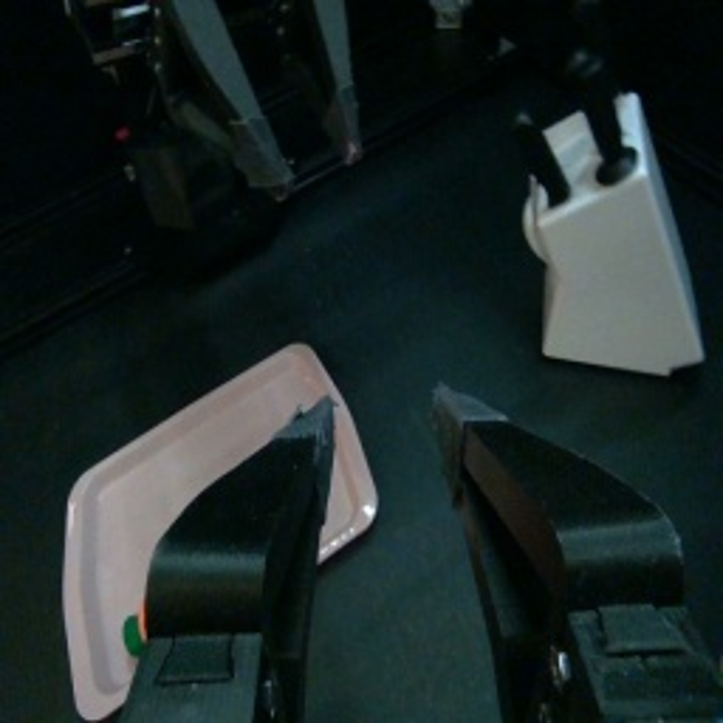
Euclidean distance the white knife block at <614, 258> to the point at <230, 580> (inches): 12.9
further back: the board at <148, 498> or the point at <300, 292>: point at <300, 292>
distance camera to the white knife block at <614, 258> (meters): 0.316
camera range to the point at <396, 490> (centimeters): 32.7
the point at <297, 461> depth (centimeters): 10.1
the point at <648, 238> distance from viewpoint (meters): 0.302
